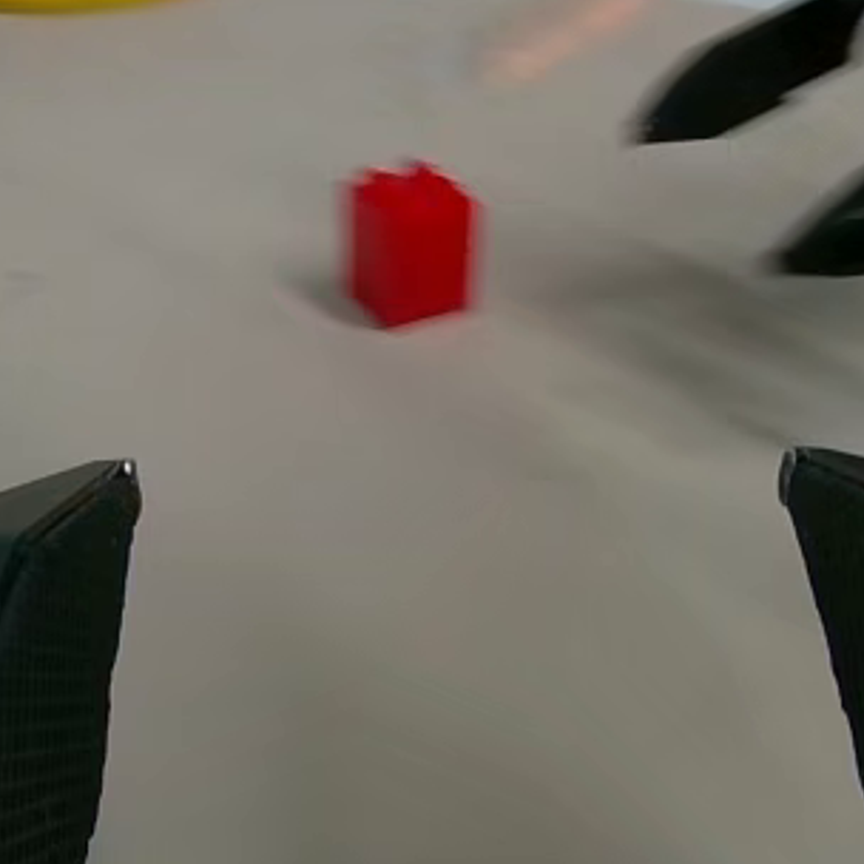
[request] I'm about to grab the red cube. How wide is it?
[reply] 3.9 cm
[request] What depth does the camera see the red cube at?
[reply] 33.2 cm
